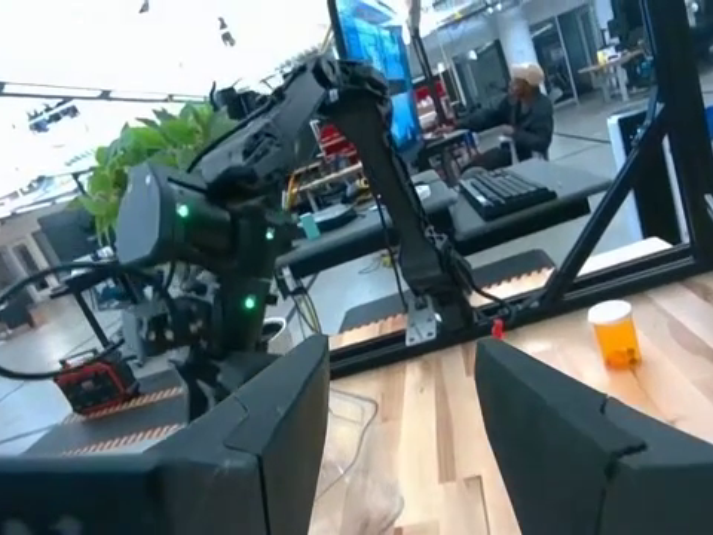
i need the depth for the surface at (x=432, y=430)
a: 26.4 cm
b: 5.7 cm
c: 12.3 cm
d: 56.7 cm
Answer:
d
Tell me how far into the scene the surface at (x=542, y=229) sits, measured from the camera.
a: 102.6 cm
b: 58.7 cm
Answer:
a
Which is the more faraway one, the surface at (x=532, y=34) or the surface at (x=383, y=476)?
a: the surface at (x=532, y=34)
b: the surface at (x=383, y=476)
Answer:
a
The surface at (x=101, y=107) and the surface at (x=571, y=292): which is further from the camera?
a: the surface at (x=101, y=107)
b: the surface at (x=571, y=292)
Answer:
a
